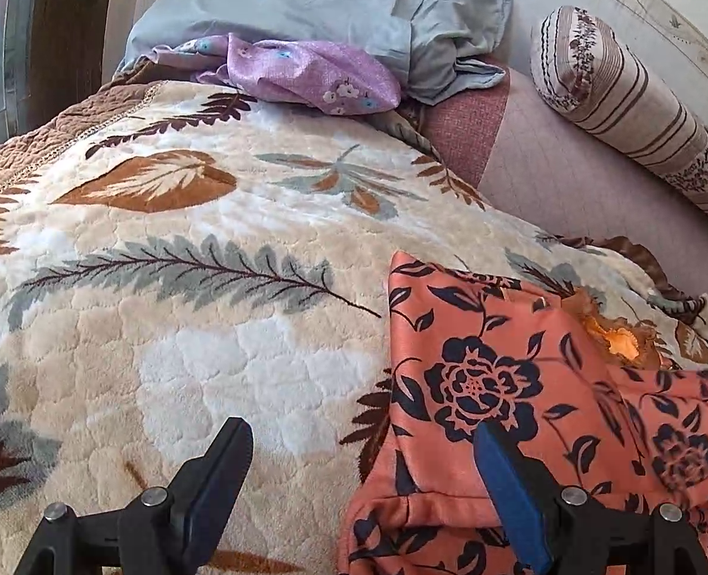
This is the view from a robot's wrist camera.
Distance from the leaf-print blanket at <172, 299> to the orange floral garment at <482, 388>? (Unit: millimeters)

It comes to 188 mm.

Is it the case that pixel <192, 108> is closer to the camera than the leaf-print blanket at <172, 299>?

nope

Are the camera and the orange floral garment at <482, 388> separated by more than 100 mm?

yep

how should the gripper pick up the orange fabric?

pinch a fold gently and lift slowly

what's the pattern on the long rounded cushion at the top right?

dark stripes and floral bands

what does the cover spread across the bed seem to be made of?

it looks like a soft, plush quilted fabric.

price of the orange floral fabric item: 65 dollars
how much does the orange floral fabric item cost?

it costs 65 dollars.

